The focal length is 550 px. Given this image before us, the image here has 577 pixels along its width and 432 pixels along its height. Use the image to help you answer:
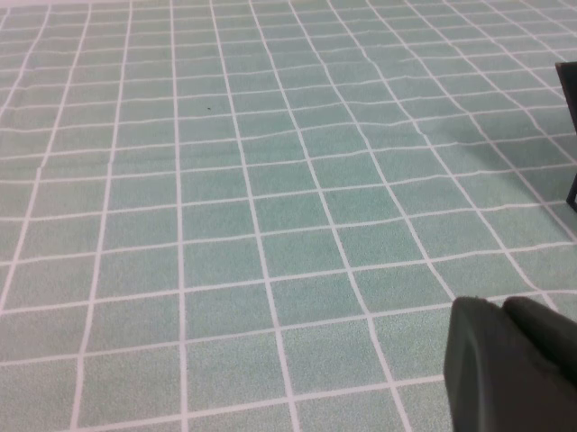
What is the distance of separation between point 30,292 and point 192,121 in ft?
0.662

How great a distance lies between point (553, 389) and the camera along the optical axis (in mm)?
78

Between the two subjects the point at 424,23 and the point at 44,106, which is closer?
the point at 44,106

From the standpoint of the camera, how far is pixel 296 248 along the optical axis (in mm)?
329

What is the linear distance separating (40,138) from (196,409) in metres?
0.281

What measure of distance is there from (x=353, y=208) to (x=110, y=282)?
158 mm

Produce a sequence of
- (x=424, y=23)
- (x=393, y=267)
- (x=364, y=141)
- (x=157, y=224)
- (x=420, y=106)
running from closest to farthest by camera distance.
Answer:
(x=393, y=267)
(x=157, y=224)
(x=364, y=141)
(x=420, y=106)
(x=424, y=23)

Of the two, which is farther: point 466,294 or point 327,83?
point 327,83

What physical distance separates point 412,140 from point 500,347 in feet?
1.153

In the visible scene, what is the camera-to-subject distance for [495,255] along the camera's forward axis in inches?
12.75

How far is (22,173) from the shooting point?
0.391 m

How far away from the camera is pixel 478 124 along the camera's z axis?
0.444 meters

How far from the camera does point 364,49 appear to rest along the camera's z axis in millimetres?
564

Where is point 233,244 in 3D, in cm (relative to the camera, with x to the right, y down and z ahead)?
(-3.2, 1.0, 33.3)

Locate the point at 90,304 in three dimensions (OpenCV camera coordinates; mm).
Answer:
(-105, 41, 295)

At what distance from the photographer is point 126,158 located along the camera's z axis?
406 millimetres

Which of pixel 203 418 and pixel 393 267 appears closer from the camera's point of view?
pixel 203 418

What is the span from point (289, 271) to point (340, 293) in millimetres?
33

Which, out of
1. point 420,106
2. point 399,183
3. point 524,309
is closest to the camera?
point 524,309

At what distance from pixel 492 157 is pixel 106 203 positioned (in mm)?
277

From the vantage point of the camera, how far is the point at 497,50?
1.836 ft

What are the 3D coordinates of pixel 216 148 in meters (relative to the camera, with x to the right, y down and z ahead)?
(-0.053, -0.061, 0.417)

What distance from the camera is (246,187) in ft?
1.240
